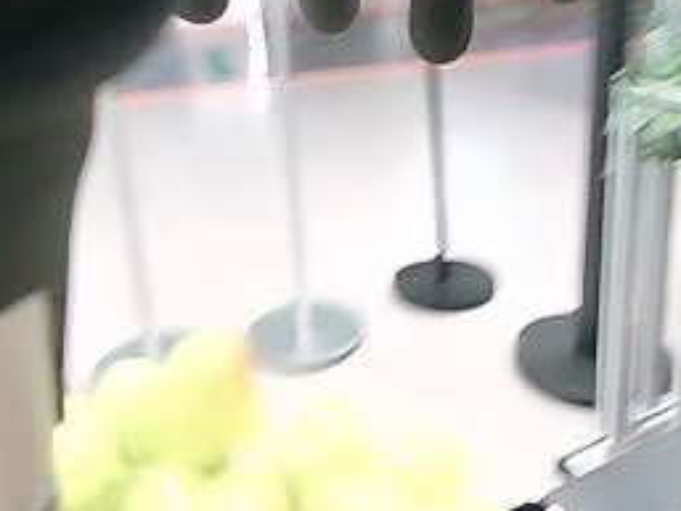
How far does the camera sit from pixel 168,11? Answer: roughly 8.8 centimeters
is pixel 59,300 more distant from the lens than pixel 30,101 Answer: yep
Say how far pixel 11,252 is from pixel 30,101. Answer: roughly 2.9 centimeters
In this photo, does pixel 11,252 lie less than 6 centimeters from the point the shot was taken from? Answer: nope
